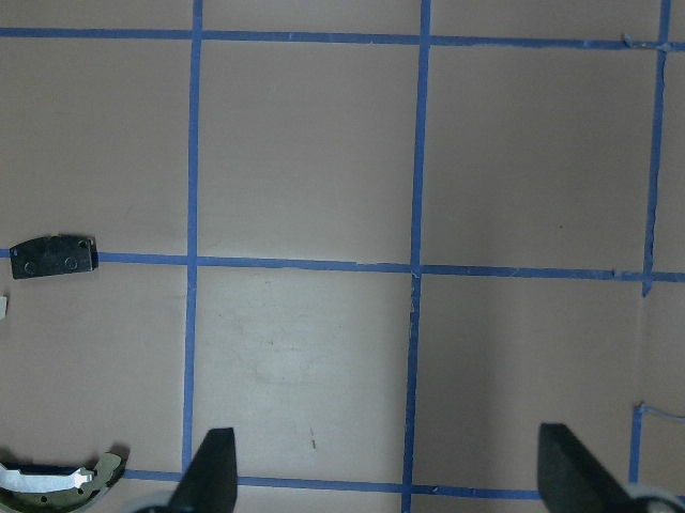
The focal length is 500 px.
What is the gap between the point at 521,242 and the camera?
0.52 metres

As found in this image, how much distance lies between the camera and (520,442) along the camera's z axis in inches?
20.92

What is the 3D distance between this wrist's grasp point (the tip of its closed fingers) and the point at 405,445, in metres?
0.41

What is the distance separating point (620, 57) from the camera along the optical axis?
1.676ft

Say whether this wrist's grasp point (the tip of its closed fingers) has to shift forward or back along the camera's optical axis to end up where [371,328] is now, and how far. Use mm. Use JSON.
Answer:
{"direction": "forward", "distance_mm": 371}

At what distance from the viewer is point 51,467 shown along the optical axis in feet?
1.79

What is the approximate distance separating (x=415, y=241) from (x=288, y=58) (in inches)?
9.27

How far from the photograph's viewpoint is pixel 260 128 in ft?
1.73

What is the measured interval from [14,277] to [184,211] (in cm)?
19.6

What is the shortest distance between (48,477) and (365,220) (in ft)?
1.41

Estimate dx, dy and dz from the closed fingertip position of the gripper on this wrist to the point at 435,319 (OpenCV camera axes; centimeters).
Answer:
(8.2, 0.9, 36.8)

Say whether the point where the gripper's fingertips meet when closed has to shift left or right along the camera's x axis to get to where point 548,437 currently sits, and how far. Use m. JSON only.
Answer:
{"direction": "right", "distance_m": 0.044}

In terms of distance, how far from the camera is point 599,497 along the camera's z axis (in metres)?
0.11

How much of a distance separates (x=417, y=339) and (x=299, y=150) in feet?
0.78

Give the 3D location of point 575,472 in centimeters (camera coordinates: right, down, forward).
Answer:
(5.6, 5.4, 12.1)

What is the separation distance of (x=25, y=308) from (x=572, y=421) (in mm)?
606

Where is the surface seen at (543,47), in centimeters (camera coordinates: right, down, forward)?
(20.3, -21.7, 51.3)

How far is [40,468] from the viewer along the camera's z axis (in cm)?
54.5

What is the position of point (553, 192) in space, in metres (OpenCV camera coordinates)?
(0.217, -0.066, 0.519)

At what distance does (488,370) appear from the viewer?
0.53 metres

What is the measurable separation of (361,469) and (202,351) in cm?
21.5

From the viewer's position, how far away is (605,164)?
0.52m
